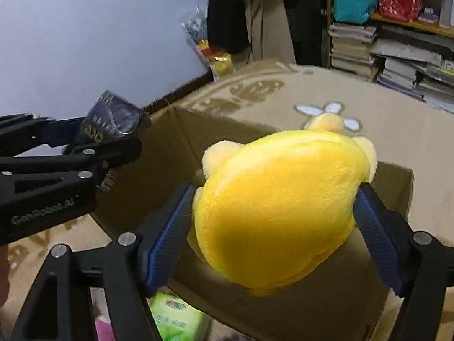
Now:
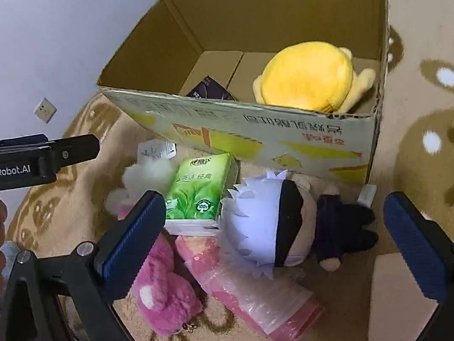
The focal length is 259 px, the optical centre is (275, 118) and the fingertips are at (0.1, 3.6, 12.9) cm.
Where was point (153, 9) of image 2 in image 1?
[156, 121]
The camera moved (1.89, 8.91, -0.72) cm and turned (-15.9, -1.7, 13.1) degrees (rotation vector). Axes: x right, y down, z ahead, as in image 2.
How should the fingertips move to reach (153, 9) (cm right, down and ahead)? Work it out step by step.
In image 1: (156, 121)
Lens distortion: too large to triangulate
Estimated depth ≈ 25.5 cm
Right of the camera ≈ -14.0 cm
Down from the camera ≈ -12.5 cm
Offset = (right, down, depth) - fingertips = (-14.0, -12.5, 25.5) - (0.1, 3.6, 12.9) = (-14.1, -16.1, 12.6) cm
If I closed now, would that point be between the fingertips? no
